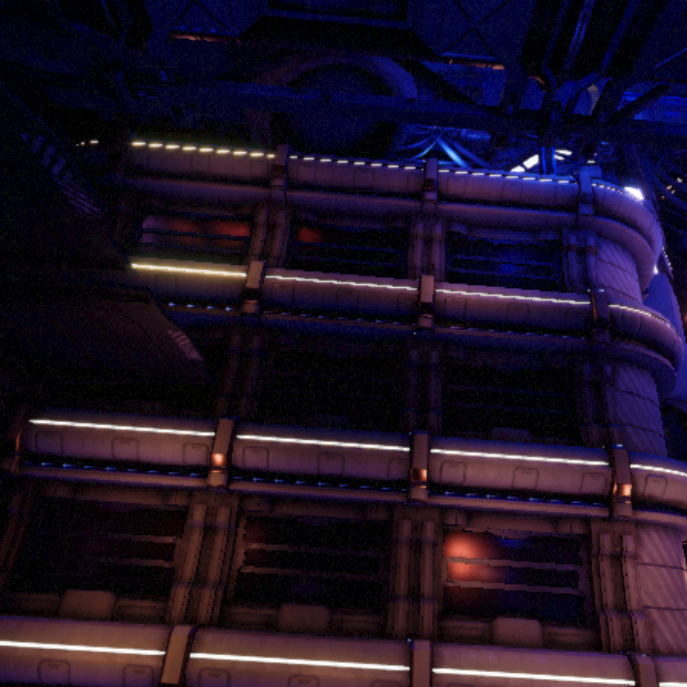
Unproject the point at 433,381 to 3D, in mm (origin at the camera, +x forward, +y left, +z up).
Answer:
(13568, -2577, -1086)

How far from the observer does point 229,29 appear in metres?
5.40

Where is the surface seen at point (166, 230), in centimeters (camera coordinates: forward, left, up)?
(1675, 558, 355)

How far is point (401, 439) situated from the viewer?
39.6 feet

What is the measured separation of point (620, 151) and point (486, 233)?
651cm

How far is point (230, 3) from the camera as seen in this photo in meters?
5.17

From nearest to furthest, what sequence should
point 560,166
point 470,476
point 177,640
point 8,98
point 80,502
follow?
point 8,98 < point 177,640 < point 470,476 < point 80,502 < point 560,166

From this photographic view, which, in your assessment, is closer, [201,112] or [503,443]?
[503,443]

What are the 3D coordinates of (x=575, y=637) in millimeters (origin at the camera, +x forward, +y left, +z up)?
(10667, -5512, -6960)

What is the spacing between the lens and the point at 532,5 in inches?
185

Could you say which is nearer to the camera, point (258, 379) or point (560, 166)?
point (258, 379)

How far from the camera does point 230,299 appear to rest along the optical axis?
14374 millimetres

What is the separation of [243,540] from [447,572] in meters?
5.13

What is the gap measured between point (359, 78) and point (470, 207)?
5586 millimetres

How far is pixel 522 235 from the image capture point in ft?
53.1

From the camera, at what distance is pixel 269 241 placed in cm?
1612

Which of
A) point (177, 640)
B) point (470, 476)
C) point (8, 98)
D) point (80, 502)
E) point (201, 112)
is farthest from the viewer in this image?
point (201, 112)

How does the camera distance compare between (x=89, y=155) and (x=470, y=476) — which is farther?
(x=89, y=155)

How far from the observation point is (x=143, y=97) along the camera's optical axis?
6.24 meters

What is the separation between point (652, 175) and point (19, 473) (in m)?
32.7

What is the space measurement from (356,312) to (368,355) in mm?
1313

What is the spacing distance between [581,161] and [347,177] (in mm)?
19197

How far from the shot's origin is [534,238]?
16111 mm
